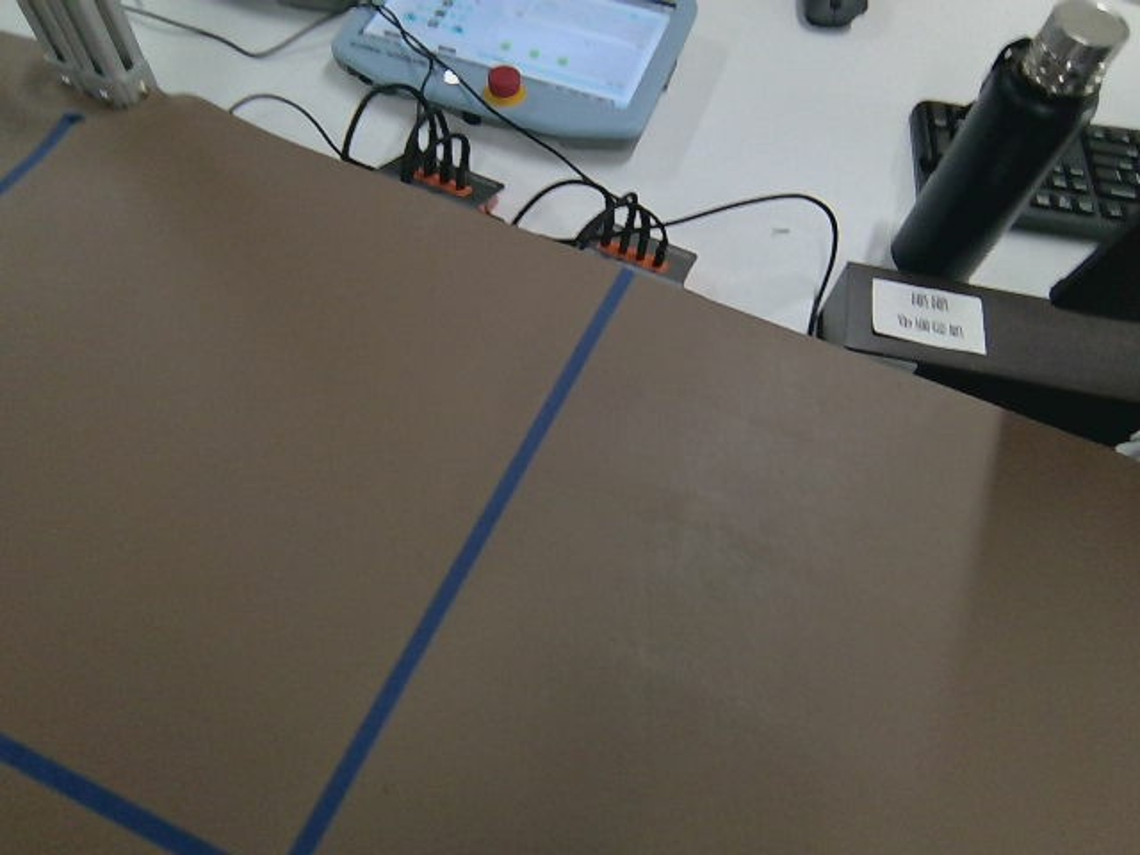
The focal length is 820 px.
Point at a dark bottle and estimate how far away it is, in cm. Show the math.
Position in the image: (1007, 150)
Opposite edges: (966, 117), (1051, 166)
Size in pixels = sqrt((1051 - 966)^2 + (166 - 117)^2) = 98 px
True size: about 6.2 cm
Depth = focal length * true size / size in pixels = 820 * 6.2 / 98 = 51.9 cm
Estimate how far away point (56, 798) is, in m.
0.369
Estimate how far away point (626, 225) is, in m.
0.585
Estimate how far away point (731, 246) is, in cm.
65.6
